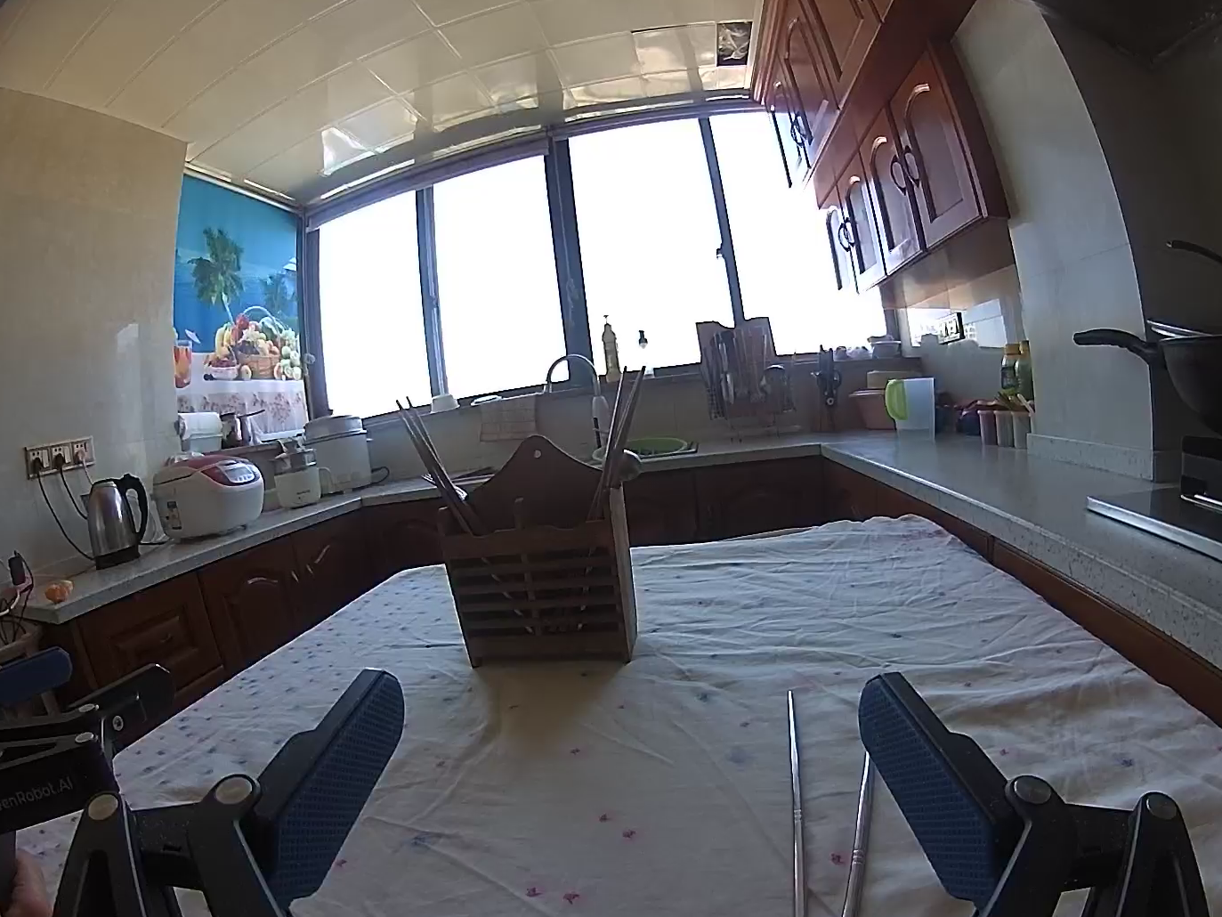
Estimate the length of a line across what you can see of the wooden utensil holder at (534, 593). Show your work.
Physical size ≈ 15.2 cm
Edges: (453, 593), (631, 573)
Apparent size = sqrt((631 - 453)^2 + (593 - 573)^2) = 179 px
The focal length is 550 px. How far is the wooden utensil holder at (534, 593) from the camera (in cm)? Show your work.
Depth = focal length * physical size / apparent size = 550 * 15.2 / 179 = 46.7 cm
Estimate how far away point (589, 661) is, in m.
0.439
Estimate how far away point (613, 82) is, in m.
1.722
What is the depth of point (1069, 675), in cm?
27.0
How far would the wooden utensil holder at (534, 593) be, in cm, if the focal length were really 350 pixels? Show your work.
Depth = focal length * physical size / apparent size = 350 * 15.2 / 179 = 29.7 cm
